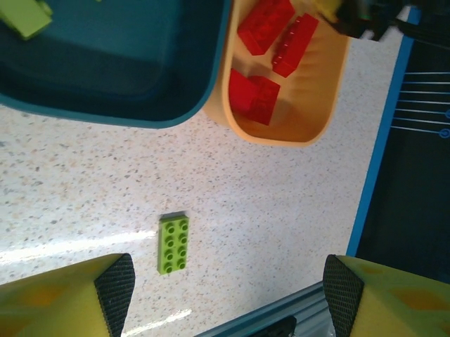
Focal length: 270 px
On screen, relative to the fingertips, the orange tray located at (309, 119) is higher.
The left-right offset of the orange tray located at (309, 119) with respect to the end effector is 10 centimeters right.
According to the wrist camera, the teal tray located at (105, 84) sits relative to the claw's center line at 3 centimeters up.
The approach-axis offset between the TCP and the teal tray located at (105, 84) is 16 centimeters.
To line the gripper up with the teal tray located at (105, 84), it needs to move 10 centimeters left.
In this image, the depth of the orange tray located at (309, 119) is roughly 33 centimeters.
